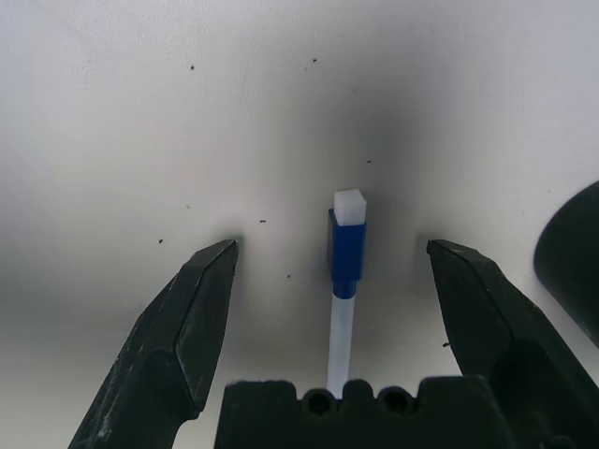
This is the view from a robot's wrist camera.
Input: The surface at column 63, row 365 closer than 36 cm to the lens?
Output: Yes
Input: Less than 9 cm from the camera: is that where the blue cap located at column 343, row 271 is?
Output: No
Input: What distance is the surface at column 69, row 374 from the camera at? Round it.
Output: About 17 cm from the camera.
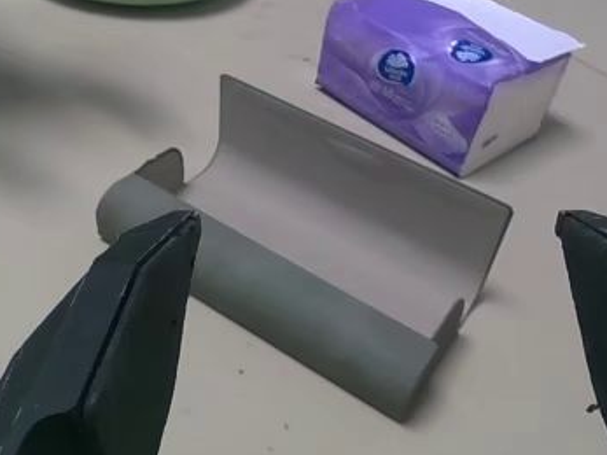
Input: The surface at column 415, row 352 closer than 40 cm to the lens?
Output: Yes
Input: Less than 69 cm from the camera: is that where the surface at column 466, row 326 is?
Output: Yes
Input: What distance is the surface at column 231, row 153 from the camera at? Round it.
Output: About 35 cm from the camera.
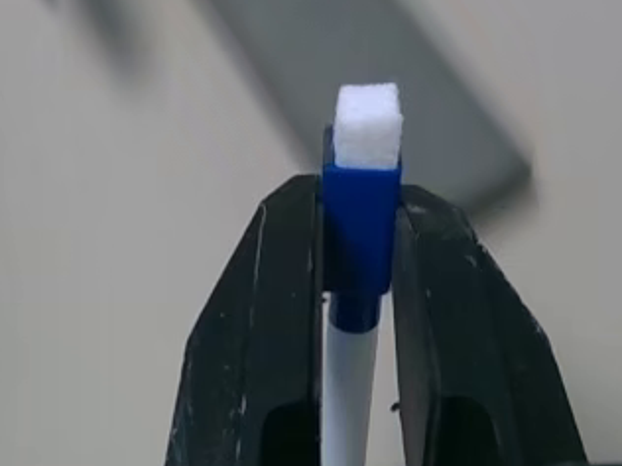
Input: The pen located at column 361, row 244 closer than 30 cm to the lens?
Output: Yes
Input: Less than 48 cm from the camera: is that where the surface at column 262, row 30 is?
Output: Yes
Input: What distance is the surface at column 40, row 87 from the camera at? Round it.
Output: About 26 cm from the camera.
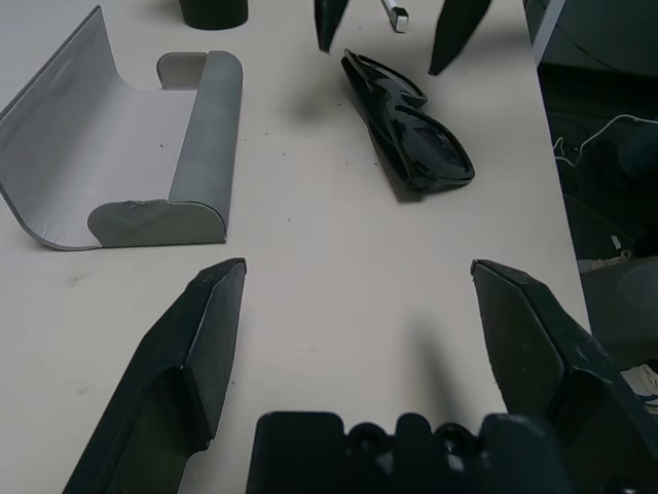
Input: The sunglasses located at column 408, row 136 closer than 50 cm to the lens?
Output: Yes
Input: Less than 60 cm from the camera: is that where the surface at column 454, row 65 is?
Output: Yes
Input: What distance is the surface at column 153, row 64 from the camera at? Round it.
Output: About 31 cm from the camera.
